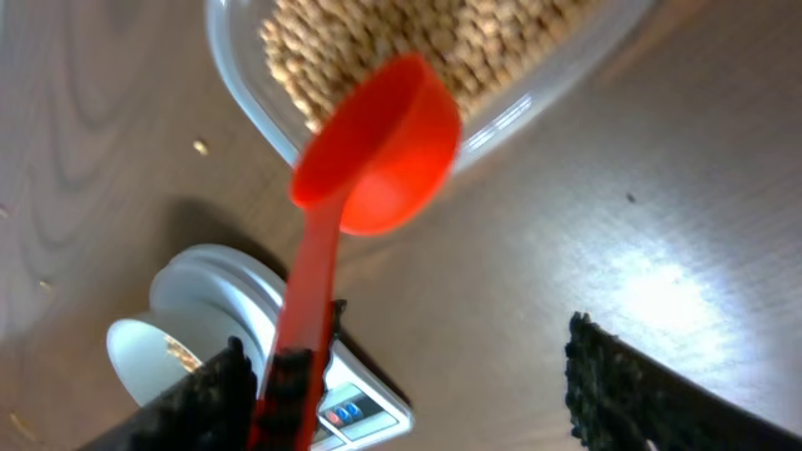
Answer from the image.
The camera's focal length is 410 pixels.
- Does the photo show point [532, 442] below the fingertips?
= yes
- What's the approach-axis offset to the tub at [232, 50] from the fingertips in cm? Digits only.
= 11.0
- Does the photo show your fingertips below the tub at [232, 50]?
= yes
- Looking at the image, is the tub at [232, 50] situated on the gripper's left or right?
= left
